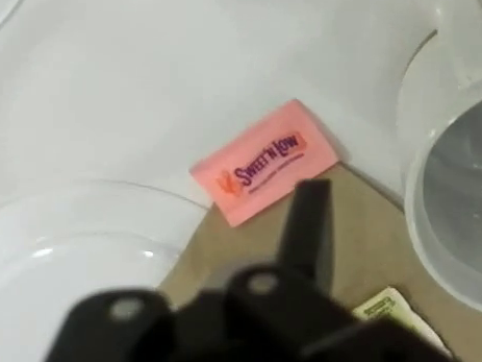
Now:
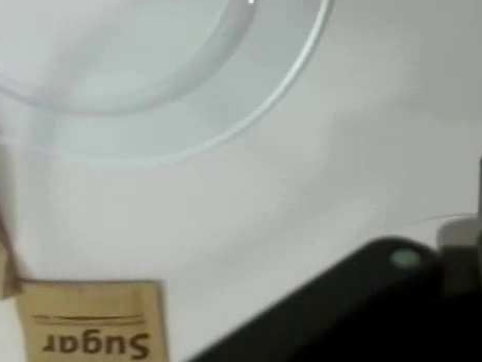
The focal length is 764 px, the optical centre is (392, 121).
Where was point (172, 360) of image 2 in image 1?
out of view
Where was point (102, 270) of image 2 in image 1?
out of view
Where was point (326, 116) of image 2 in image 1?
[13, 74]
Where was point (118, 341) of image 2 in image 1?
out of view
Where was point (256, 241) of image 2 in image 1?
out of view
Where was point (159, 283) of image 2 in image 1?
out of view
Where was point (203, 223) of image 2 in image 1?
out of view
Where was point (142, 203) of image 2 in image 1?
out of view
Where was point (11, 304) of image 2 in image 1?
out of view
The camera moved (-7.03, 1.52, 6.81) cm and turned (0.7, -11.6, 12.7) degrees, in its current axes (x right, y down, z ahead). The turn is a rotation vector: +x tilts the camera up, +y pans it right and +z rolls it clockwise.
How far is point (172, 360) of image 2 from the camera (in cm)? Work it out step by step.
Same point in image 1: out of view, so can't triangulate
Estimated depth ≈ 33.8 cm
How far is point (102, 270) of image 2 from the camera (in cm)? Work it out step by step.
Same point in image 1: out of view, so can't triangulate
Estimated depth ≈ 32.3 cm
